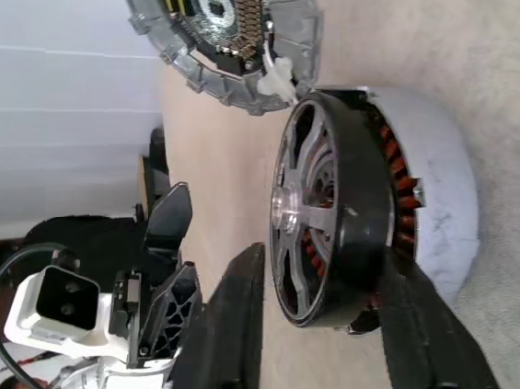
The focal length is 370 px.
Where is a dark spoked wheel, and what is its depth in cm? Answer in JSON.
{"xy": [334, 280], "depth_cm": 9.1}
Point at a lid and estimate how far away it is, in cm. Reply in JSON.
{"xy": [240, 39], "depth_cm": 13.8}
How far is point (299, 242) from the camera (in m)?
0.12
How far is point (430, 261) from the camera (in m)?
0.10
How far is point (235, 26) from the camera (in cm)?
13.5
